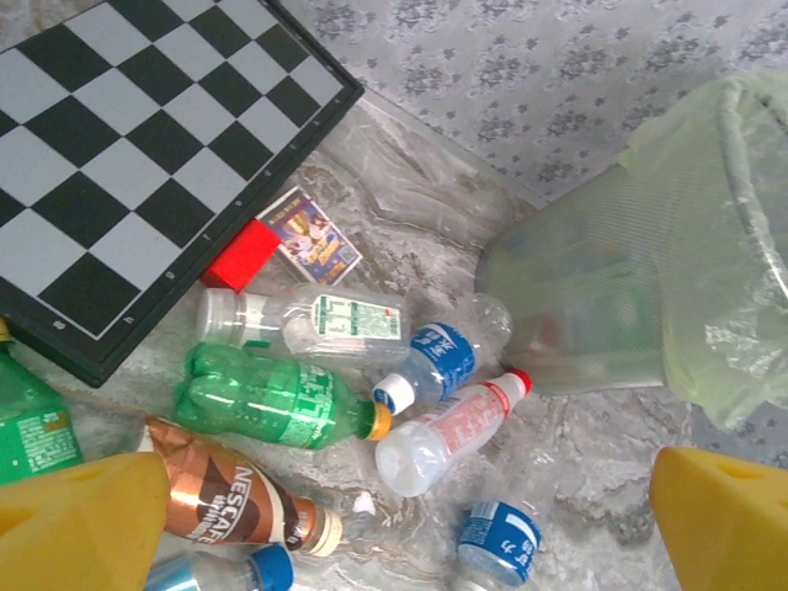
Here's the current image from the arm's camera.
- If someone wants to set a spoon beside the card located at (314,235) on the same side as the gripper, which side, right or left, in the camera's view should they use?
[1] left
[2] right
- 2
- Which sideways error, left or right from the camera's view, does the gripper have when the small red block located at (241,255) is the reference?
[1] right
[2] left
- 1
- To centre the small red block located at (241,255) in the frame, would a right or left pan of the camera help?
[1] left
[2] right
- 1
